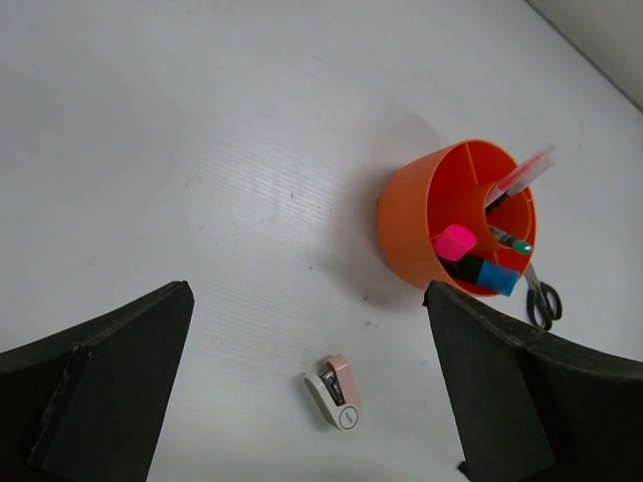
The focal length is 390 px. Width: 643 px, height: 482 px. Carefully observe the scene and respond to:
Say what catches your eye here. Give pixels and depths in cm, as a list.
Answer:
- round orange organiser (412, 226): 34.6 cm
- blue-capped marker (496, 277): 35.8 cm
- pink-capped marker (456, 241): 30.9 cm
- pink pen (522, 173): 32.5 cm

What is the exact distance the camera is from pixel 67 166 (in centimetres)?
29.8

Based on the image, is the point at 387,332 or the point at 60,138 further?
the point at 387,332

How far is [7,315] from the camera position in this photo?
0.906 feet

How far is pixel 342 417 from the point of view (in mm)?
362

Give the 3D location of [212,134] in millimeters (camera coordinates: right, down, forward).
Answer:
(-100, -100, 349)

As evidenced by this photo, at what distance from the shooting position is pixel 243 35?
368 millimetres

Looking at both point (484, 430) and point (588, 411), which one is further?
point (484, 430)

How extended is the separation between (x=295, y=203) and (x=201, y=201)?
8.9 centimetres

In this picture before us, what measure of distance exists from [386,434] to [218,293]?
0.23 metres

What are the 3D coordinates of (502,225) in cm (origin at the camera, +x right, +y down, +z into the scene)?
(17.3, -2.1, 38.0)

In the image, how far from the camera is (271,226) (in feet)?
1.21

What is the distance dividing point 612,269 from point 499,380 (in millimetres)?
687

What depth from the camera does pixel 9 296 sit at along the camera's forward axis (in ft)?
0.91

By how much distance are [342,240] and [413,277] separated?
80mm

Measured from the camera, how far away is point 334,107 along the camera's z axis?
408mm

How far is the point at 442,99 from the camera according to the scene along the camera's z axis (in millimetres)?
480
